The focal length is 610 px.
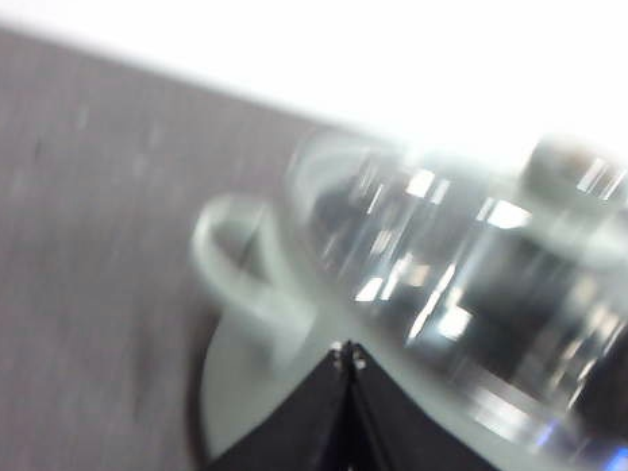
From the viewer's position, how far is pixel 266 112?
744 millimetres

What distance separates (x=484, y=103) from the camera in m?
0.877

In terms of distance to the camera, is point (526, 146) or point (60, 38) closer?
point (60, 38)

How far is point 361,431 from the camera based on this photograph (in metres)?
0.101

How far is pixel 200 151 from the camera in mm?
588

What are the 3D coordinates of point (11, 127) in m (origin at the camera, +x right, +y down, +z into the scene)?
(-0.242, -0.087, 0.510)

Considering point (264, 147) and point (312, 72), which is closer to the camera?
point (264, 147)

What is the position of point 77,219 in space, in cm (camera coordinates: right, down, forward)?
(-16.1, -1.1, 43.2)

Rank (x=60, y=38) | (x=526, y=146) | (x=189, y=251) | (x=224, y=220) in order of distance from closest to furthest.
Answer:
(x=224, y=220)
(x=189, y=251)
(x=60, y=38)
(x=526, y=146)

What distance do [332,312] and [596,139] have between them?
0.875 m

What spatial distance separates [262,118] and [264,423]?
25.66 inches

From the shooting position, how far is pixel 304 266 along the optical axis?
0.757 feet

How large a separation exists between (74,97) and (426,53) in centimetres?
45.0

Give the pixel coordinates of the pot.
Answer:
(245, 389)

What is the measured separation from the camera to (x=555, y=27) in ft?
2.734

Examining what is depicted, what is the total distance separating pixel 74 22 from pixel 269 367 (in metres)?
0.611

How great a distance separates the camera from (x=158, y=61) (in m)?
0.755

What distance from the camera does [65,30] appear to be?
71.8 cm
